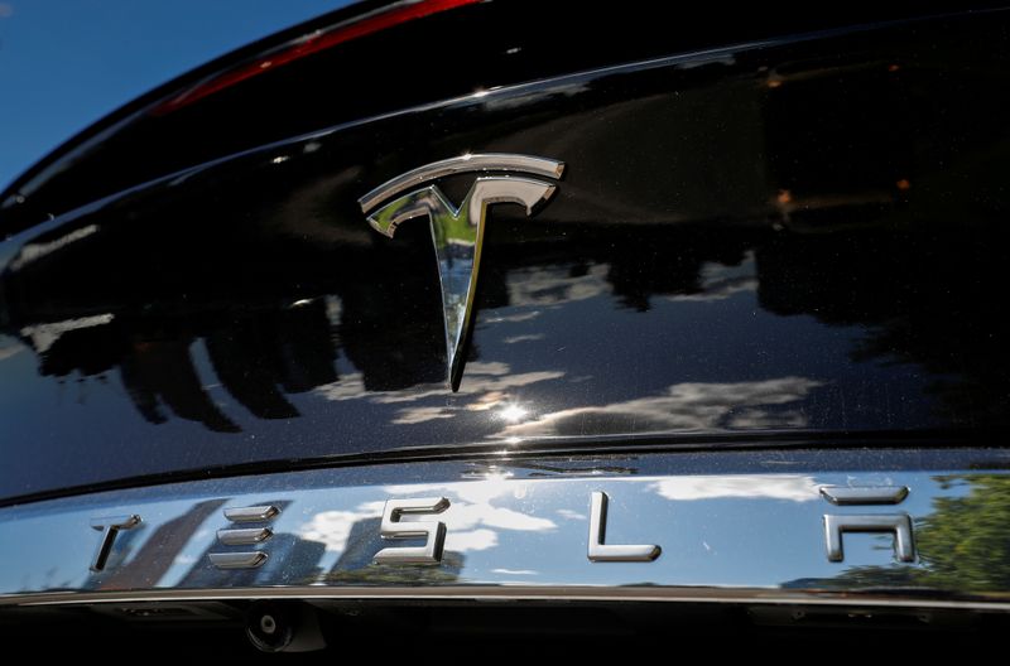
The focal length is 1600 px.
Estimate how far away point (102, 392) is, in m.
0.74
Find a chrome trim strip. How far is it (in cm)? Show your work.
Pixel: (461, 168)
Endpoints: (357, 201), (562, 163)
Apparent span = √((562 - 357)² + (201 - 163)²) = 208 px
True span ≈ 8.2 cm
Depth = focal length × true span / apparent span = 1600 × 8.2 / 208 = 63.1 cm
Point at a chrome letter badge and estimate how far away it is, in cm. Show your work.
Pixel: (460, 225)
Endpoints: (450, 384), (487, 154)
Apparent span = √((487 - 450)² + (384 - 154)²) = 233 px
True span ≈ 9.2 cm
Depth = focal length × true span / apparent span = 1600 × 9.2 / 233 = 63.2 cm
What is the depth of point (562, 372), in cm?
61.9
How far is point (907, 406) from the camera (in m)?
0.56
